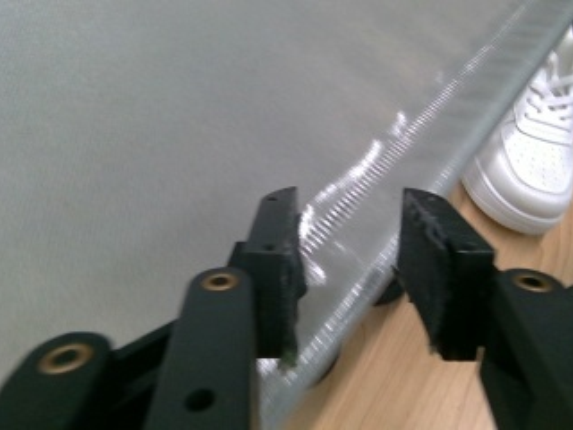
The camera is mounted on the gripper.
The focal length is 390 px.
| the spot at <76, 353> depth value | 6.0 centimeters |
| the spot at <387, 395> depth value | 28.5 centimeters |
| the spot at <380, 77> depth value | 17.9 centimeters |
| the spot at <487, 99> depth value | 15.8 centimeters |
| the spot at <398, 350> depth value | 30.1 centimeters |
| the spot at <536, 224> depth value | 33.7 centimeters |
